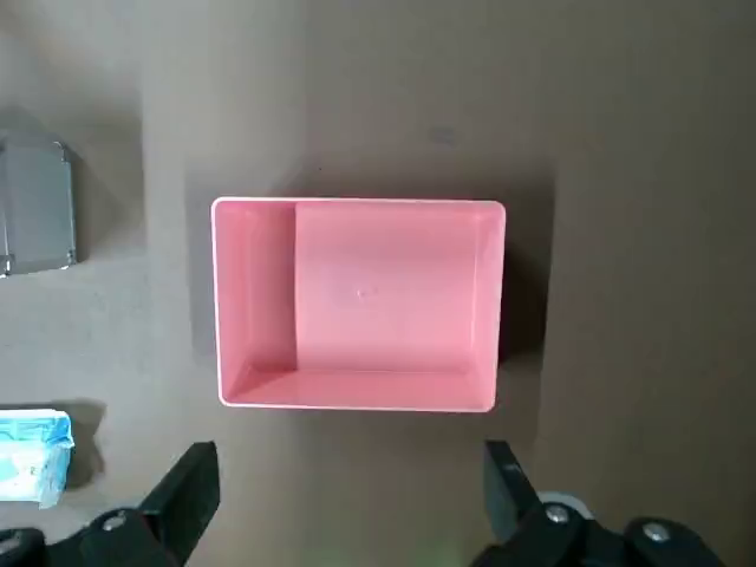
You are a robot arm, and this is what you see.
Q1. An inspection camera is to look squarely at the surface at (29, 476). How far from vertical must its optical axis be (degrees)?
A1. 10

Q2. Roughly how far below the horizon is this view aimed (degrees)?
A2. 82

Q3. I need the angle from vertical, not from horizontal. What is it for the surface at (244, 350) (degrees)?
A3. 5

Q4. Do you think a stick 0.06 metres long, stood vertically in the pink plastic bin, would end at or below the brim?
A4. Yep

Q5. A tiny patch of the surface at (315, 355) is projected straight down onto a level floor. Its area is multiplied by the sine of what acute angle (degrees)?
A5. 89

